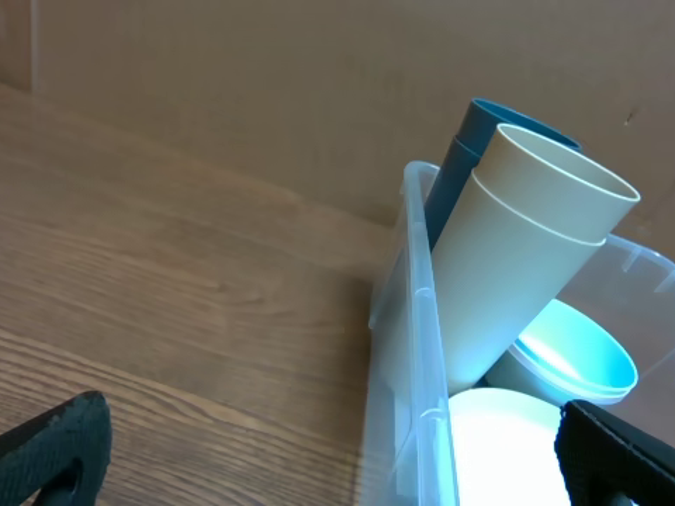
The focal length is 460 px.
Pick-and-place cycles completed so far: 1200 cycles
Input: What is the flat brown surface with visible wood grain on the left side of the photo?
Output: A wooden tabletop or floor
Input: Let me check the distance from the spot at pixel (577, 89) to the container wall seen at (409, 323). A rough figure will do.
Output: 45 cm
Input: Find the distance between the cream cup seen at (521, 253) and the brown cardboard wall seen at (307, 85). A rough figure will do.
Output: 39 cm
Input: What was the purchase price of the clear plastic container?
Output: The price of the container cannot be determined from the photo.
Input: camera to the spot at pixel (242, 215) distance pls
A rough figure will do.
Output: 51 cm
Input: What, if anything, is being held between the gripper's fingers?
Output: The gripper does not appear to be holding anything between its fingers.
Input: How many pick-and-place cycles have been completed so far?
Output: 1200 cycles
